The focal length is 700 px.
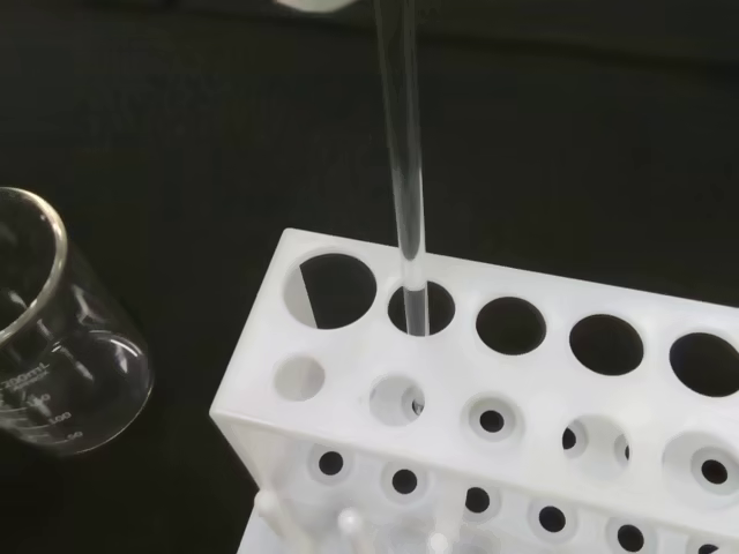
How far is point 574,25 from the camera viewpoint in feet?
1.384

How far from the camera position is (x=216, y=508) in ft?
0.919

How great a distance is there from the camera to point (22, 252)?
10.40 inches

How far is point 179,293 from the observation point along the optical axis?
335 millimetres

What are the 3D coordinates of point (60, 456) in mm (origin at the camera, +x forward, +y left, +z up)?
(293, 128, -74)

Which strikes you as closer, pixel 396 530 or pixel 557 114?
pixel 396 530

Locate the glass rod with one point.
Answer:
(402, 162)

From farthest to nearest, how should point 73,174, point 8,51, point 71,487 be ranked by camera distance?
point 8,51
point 73,174
point 71,487

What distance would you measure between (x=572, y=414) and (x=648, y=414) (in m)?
0.021

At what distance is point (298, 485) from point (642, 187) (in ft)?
0.724

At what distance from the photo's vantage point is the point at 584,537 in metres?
0.261

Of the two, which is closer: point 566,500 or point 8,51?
point 566,500

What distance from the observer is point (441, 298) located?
9.13 inches

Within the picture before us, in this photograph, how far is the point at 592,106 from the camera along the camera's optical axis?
0.386 metres

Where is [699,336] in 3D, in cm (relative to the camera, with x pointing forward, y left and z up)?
(21.8, -10.0, -1.8)

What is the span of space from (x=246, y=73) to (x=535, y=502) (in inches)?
11.29

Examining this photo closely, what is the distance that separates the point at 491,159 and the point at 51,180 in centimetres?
23.3

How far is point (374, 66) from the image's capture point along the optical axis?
1.354 feet
